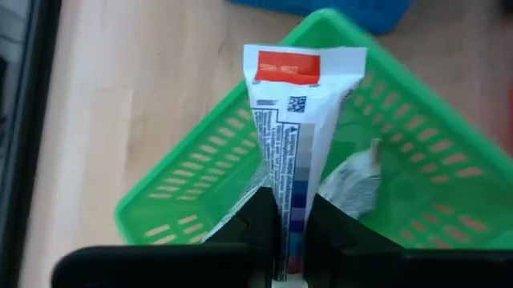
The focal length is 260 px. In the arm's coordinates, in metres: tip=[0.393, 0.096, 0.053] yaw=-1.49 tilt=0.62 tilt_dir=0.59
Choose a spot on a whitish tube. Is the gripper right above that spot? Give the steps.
Whitish tube: at (292, 137)
Spot straight below the gripper: (305, 192)
Offset right in the image ≈ 0.012 m, after correcting for the viewing angle (in raw pixels, the point is left of the landing spot)
Offset up in the image ≈ 0.015 m
Image right, in the arm's axes = (cos(yaw), sin(yaw)) = (cos(-1.49), sin(-1.49)) = (0.081, -0.997)
Image up, in the arm's axes = (-sin(yaw), cos(yaw)) = (0.997, 0.081)
Move = offset right × image right + offset up × image up = 0.012 × (0.081, -0.997) + 0.015 × (0.997, 0.081) = (0.016, -0.011) m
Goal = tip + move = (0.393, 0.096) + (0.016, -0.011) = (0.409, 0.085) m
Length of the move = √(0.016² + (-0.011)²) = 0.019 m
Lined up (within 0.02 m)? 0.019 < 0.02, so yes
